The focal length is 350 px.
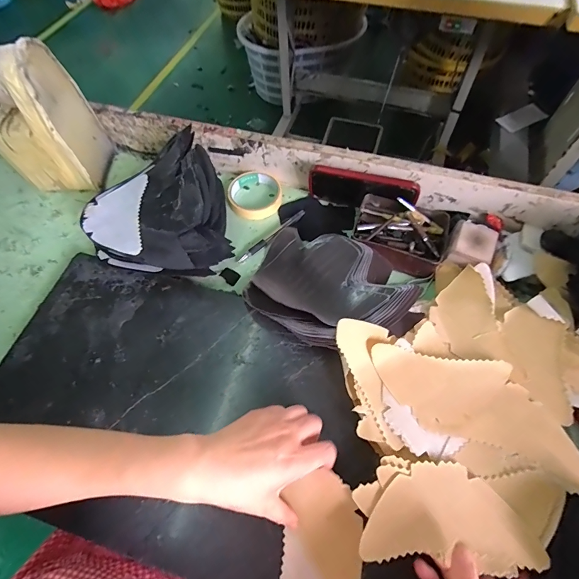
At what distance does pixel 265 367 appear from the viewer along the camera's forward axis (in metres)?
0.425

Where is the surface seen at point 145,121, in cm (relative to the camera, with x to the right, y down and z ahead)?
(-24.3, -28.2, 58.7)

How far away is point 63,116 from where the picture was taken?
555mm

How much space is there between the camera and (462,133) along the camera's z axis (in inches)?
80.06

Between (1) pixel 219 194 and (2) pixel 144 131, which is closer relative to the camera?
(1) pixel 219 194

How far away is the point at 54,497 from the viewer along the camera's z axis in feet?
0.929

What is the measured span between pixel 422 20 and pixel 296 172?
4.073 feet

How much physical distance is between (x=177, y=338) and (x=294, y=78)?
181.9 centimetres

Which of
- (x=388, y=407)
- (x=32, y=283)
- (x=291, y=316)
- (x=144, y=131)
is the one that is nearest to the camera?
(x=388, y=407)

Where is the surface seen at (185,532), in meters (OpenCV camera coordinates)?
(-0.103, 0.243, 0.349)

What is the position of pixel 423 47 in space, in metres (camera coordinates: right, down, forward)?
(0.640, -1.152, 1.665)

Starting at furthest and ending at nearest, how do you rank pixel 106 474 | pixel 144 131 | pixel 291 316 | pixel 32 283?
pixel 144 131, pixel 32 283, pixel 291 316, pixel 106 474

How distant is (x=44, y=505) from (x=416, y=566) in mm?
318

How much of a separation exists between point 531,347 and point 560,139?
4.647ft

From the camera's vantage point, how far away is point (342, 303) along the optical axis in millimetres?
437

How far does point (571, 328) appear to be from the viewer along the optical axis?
39.5 cm

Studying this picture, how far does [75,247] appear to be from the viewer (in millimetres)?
545

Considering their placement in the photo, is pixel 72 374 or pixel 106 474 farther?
pixel 72 374

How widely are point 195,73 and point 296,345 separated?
2.515 m

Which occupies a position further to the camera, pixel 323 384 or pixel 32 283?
pixel 32 283

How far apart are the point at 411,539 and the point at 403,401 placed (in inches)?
4.78

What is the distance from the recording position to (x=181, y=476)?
0.279 meters

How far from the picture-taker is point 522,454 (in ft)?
1.105
